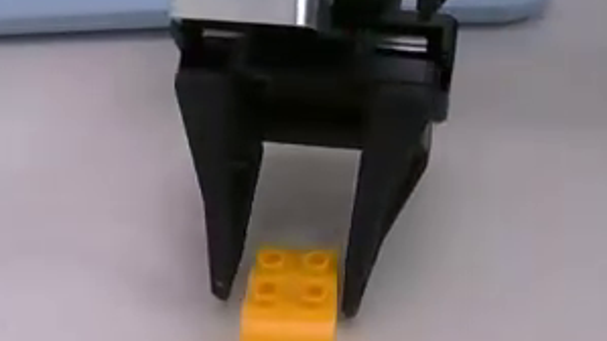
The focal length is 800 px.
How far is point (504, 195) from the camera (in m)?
0.34
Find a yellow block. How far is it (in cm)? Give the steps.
Location: (289, 311)
Edge pixels: (243, 316), (336, 321)
Size in pixels = sqrt((336 - 243)^2 + (321 - 316)^2) = 93 px
Actual size ≈ 3.1 cm
Depth = focal length * actual size / size in pixels = 800 * 3.1 / 93 = 26.7 cm
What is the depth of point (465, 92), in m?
0.41
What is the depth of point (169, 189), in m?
0.35
